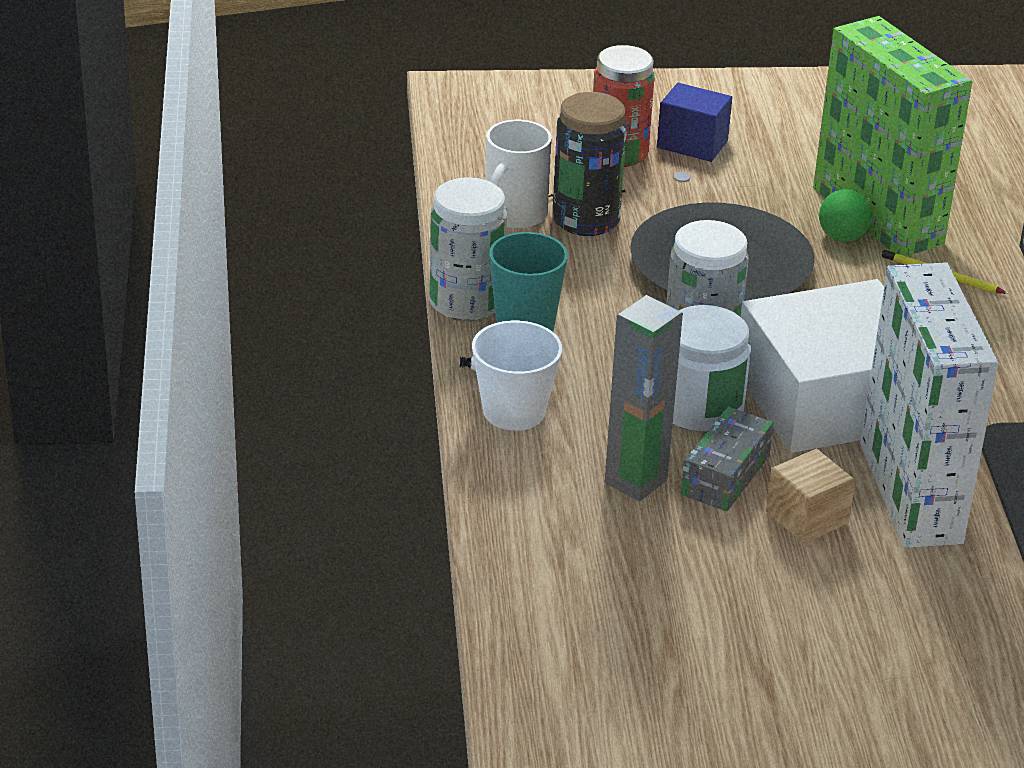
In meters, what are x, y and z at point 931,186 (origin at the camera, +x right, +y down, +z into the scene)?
(0.445, -0.210, 2.501)

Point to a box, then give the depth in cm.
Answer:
(727, 458), 218.3 cm

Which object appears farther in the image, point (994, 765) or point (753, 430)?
point (753, 430)

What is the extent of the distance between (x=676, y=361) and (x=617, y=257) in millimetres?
407

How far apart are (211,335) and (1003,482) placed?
0.83 meters

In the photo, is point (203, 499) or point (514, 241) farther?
point (514, 241)

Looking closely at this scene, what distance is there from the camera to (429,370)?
378.3cm

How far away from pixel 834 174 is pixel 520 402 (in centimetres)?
55.7

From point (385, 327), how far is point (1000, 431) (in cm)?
173.6

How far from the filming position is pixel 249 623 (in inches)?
129.63

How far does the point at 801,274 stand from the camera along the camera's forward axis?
2.48m

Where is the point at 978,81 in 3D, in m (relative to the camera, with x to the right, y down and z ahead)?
(0.566, -0.367, 2.858)

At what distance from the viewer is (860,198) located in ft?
8.31

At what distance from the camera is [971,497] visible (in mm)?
2127

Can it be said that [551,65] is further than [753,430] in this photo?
Yes

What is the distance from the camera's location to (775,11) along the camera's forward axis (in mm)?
4810

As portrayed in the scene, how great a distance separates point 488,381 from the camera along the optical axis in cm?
224.0

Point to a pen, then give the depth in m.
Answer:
(959, 276), 2.502 m

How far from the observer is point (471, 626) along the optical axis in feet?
6.73
